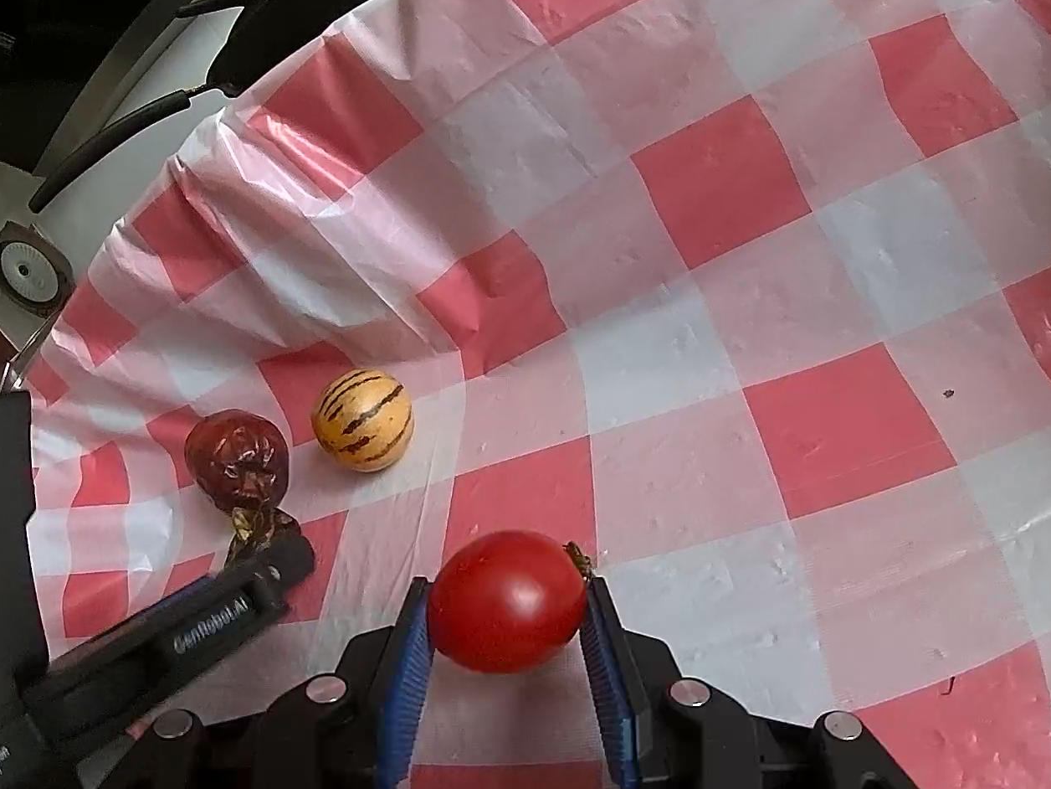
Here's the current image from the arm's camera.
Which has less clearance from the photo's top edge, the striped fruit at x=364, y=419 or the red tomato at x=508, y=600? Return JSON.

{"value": "the striped fruit"}

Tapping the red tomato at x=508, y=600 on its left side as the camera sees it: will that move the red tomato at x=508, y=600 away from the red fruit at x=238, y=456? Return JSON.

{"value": "yes"}

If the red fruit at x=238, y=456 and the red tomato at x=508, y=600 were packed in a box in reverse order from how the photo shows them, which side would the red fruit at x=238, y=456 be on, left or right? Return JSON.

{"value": "right"}

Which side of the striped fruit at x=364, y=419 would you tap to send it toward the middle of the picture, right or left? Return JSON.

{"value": "left"}

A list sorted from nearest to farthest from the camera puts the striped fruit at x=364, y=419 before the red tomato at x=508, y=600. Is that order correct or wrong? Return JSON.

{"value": "wrong"}

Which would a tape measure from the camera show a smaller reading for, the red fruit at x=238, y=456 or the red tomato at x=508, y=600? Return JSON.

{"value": "the red tomato"}

